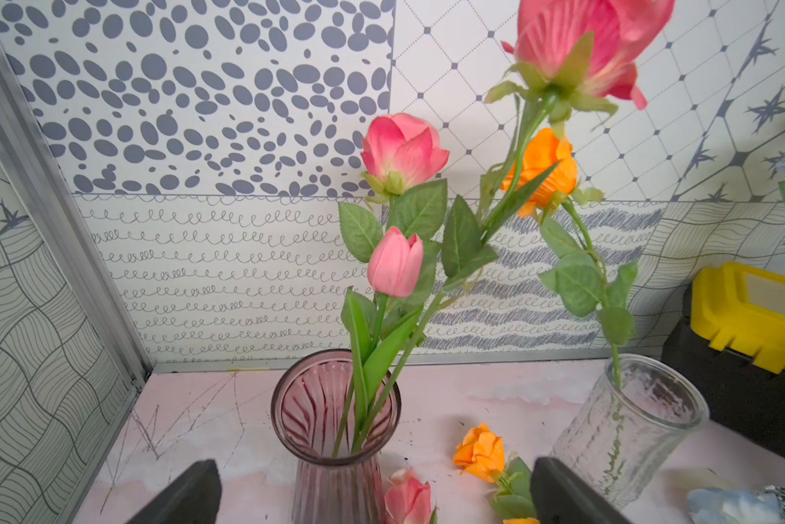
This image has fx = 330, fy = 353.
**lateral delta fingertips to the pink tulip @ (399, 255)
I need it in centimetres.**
right by 1.7cm

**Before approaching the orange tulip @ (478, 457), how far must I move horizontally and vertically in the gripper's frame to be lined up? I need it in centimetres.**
right by 12.5cm; down by 26.2cm

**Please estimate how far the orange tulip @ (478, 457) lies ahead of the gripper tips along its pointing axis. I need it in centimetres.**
21.1cm

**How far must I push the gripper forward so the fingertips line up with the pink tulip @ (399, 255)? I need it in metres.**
0.149m

